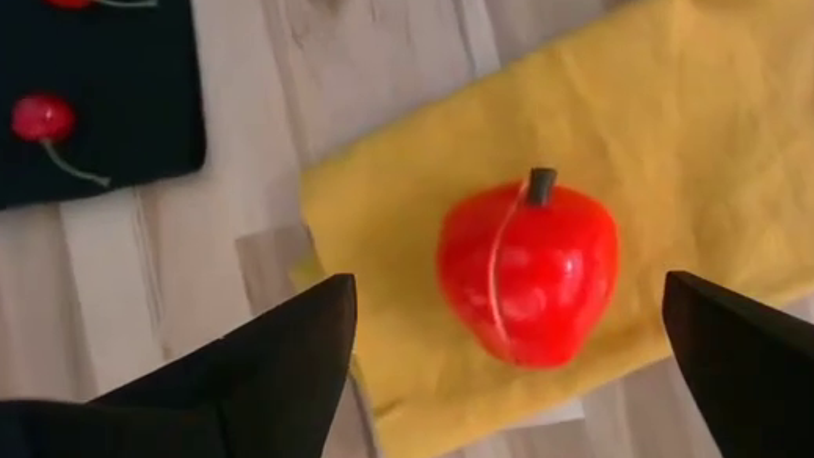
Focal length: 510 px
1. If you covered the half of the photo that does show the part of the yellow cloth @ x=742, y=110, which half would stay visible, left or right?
left
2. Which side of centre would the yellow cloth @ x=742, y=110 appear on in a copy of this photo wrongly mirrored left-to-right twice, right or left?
right
